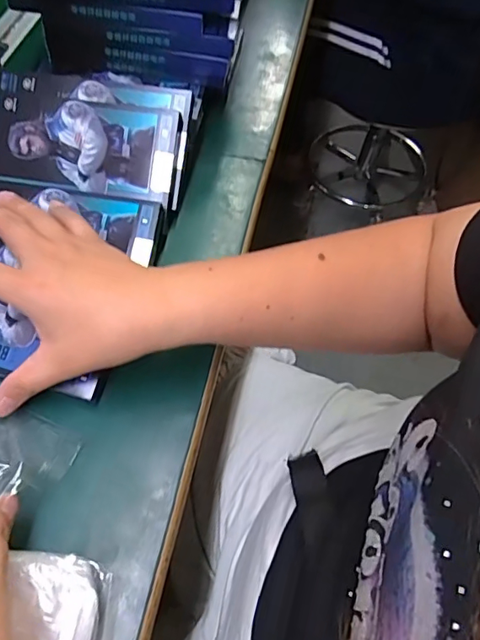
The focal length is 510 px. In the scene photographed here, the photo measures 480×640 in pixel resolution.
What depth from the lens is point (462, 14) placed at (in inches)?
34.76

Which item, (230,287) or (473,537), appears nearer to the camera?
(473,537)

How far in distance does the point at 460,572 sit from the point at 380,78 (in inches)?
39.98

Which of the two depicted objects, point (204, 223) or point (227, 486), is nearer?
point (204, 223)

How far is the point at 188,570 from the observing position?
0.524m

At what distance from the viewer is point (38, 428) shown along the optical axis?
1.030ft

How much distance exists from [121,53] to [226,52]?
94 millimetres

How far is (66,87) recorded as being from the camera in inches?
15.94

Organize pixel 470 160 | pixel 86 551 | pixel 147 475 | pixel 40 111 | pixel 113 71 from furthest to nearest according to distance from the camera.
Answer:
pixel 470 160 → pixel 113 71 → pixel 40 111 → pixel 147 475 → pixel 86 551

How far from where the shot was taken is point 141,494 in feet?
1.003

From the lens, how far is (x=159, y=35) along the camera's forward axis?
0.427 m

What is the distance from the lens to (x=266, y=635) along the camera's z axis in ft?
0.988

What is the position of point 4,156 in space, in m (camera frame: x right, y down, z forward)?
(-0.189, -0.131, 0.390)

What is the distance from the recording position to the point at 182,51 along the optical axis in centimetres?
43.7

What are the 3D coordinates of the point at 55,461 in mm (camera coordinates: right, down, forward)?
(-114, 87, 302)

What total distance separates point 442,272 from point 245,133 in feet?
0.879

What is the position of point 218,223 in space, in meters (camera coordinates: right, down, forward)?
(-0.019, -0.081, 0.427)

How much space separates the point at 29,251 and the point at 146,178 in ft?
0.423

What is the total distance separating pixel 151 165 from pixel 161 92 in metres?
0.064

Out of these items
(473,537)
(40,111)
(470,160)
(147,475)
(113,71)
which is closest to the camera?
(473,537)

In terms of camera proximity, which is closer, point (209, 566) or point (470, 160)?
point (209, 566)

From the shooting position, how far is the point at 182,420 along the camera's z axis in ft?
1.097

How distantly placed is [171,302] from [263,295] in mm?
56
